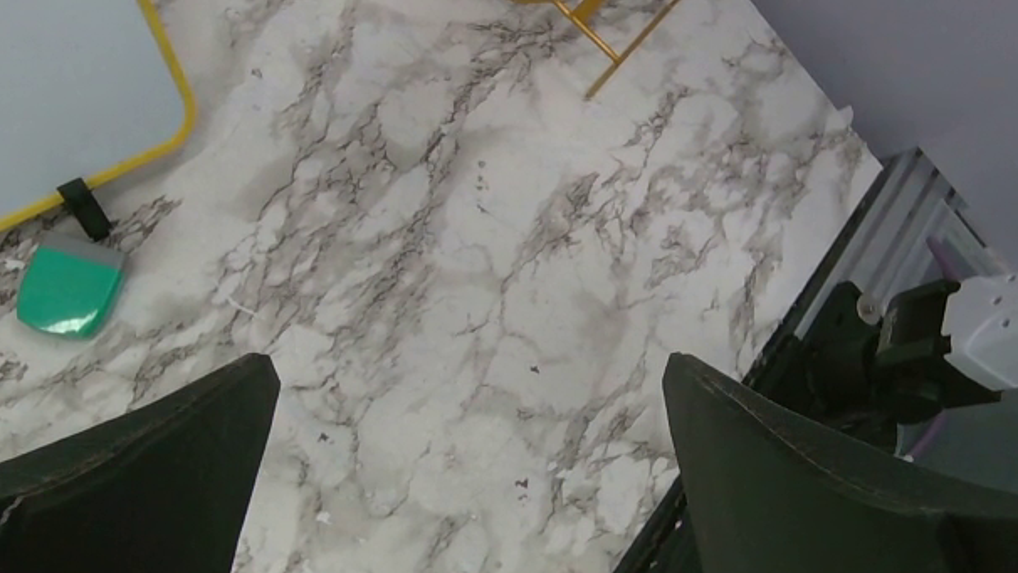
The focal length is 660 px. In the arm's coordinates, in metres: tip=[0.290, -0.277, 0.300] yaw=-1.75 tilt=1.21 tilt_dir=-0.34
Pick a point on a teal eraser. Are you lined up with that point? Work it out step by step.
Teal eraser: at (69, 288)
Spot straight below the gripper: (303, 448)
Error right in the picture ≈ -0.132 m
Error up in the picture ≈ 0.078 m
Picture right, in the arm's axes = (cos(yaw), sin(yaw)) = (cos(-1.75), sin(-1.75)) = (-0.178, -0.984)
Picture up, in the arm's axes = (-sin(yaw), cos(yaw)) = (0.984, -0.178)
Move = error right × picture right + error up × picture up = -0.132 × (-0.178, -0.984) + 0.078 × (0.984, -0.178) = (0.100, 0.116) m
Goal = tip + move = (0.290, -0.277) + (0.100, 0.116) = (0.390, -0.161) m
Distance to move = √(0.100² + 0.116²) = 0.153 m
Lined up (within 0.02 m)? 0.153 ≥ 0.02, so no
